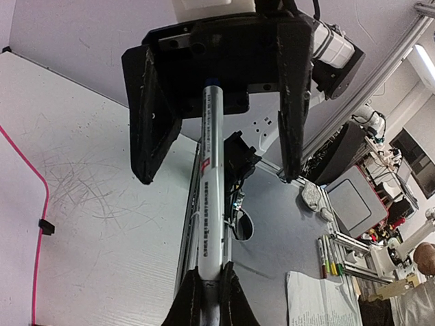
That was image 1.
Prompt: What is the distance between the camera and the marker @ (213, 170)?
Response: 9.8 centimetres.

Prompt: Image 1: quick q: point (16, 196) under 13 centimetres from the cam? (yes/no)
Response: No.

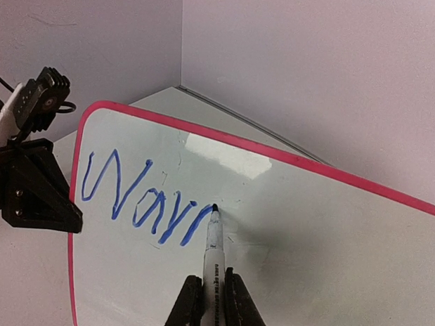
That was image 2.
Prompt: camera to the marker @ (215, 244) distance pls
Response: 11.2 centimetres.

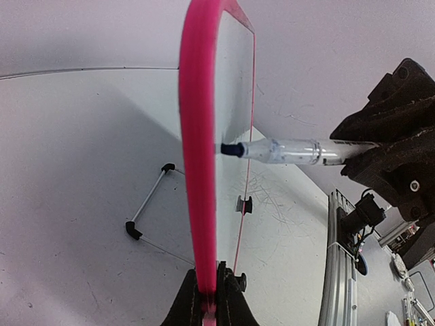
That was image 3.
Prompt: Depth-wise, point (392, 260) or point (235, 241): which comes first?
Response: Point (235, 241).

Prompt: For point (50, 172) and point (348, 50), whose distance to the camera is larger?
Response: Point (348, 50).

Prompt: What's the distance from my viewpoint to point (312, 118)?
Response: 71.7 centimetres.

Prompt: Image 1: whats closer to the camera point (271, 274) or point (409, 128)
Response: Point (271, 274).

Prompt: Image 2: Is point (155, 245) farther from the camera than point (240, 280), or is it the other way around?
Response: Point (155, 245).

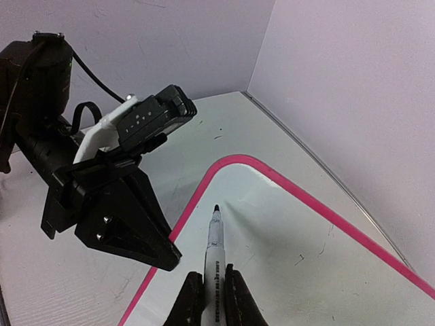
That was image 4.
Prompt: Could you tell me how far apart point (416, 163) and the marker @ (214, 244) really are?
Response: 49.6 centimetres.

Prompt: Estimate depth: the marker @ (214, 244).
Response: 10.8 centimetres.

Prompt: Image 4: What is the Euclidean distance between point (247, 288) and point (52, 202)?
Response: 13.7 centimetres.

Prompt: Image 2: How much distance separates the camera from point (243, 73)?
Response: 59.1 centimetres.

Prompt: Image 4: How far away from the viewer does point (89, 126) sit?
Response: 49.3 centimetres.

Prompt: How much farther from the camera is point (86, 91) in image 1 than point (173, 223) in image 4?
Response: 18.7 centimetres.

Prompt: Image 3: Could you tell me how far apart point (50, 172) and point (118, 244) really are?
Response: 13.0 centimetres.

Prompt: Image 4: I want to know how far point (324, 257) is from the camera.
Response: 12.7 centimetres.

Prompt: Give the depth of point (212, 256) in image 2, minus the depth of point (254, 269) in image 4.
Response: -4.0 centimetres.

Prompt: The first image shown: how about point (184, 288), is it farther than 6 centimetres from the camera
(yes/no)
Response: Yes.

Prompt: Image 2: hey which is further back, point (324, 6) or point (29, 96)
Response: Point (324, 6).

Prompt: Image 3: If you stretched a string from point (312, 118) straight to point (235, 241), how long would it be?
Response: 54.2 centimetres.

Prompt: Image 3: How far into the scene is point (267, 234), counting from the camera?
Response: 40.5 centimetres.

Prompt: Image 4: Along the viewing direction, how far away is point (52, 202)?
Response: 13.4 centimetres.

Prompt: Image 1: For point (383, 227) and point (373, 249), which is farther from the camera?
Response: Point (383, 227).

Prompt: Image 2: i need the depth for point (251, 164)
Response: 13.4 centimetres.

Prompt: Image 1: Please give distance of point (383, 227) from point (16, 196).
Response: 330.8 centimetres.

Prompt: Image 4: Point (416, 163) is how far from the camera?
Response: 36.1 centimetres.

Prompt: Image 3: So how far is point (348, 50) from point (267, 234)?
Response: 61.6 centimetres.

